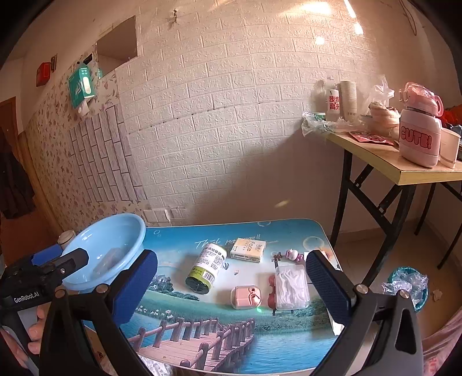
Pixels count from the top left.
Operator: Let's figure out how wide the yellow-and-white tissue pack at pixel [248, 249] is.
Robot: 63 mm.
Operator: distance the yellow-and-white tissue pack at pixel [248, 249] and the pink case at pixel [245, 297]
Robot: 114 mm.
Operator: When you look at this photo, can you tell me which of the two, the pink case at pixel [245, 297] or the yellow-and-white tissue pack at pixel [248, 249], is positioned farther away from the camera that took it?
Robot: The yellow-and-white tissue pack.
